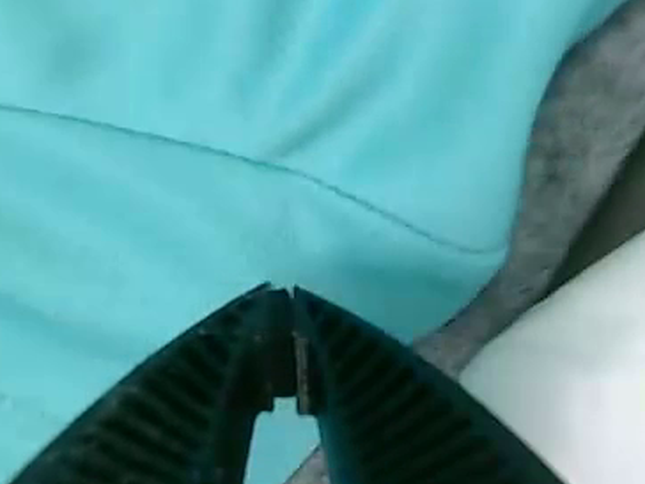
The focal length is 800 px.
In this picture, how far from the camera is the teal shirt seen at (146, 20) (centimeters)?
13.0 centimeters

For this image, is the spot at pixel (186, 204) less than 11 centimeters away from the camera? (Y/N)
N

What depth would a depth sensor at the camera report for the spot at pixel (536, 383) (centimeters)?
12.2 centimeters

The spot at pixel (456, 59) is how far from the camera (centimeters)?
12.5 centimeters

Along the viewing direction, how far away is the spot at pixel (208, 289) (centimeters)?
14.9 centimeters

Which is more close to camera, the spot at pixel (271, 117) or the spot at pixel (396, 382)?
the spot at pixel (396, 382)

